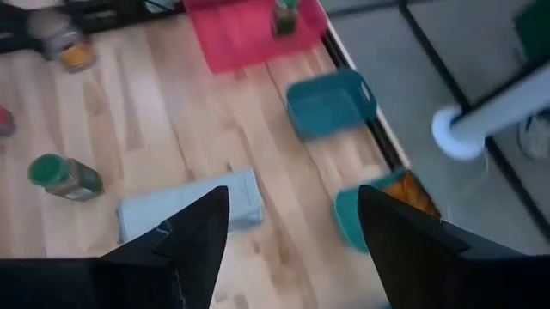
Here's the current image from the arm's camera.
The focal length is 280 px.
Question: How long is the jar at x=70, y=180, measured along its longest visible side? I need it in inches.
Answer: ~4.3 inches

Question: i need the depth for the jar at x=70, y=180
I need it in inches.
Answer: ~15.0 inches

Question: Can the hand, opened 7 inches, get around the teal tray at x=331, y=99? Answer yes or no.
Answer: yes

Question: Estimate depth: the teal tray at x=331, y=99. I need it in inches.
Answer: ~21.8 inches

